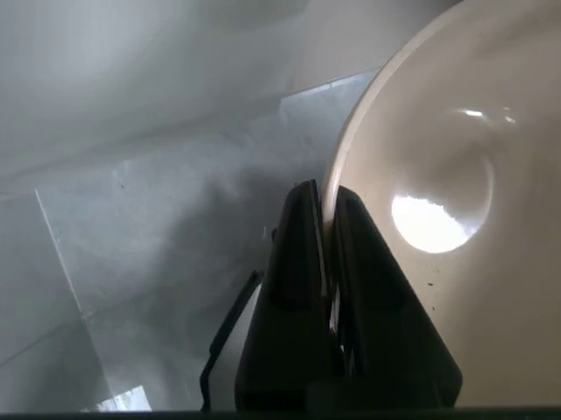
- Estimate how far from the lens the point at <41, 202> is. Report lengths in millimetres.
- About 641 millimetres
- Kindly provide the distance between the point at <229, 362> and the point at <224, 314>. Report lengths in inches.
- About 8.2 inches
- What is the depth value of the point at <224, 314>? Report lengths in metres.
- About 0.690 metres
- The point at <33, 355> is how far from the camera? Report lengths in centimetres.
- About 53.5 centimetres
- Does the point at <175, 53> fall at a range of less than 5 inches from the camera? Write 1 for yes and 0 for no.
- 0
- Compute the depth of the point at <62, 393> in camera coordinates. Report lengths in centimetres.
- About 56.5 centimetres
